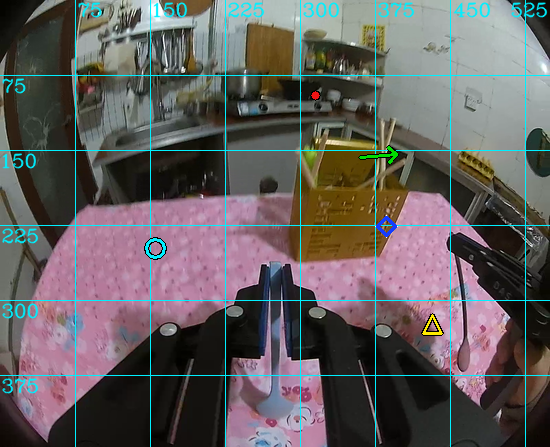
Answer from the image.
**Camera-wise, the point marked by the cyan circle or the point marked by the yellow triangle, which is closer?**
The point marked by the yellow triangle.

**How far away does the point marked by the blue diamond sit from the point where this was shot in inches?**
Approx. 11.3 in.

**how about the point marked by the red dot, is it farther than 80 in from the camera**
Nope.

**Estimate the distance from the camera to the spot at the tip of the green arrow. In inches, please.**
Approx. 44.0 in.

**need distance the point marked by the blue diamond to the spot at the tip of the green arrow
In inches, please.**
Approx. 43.1 in.

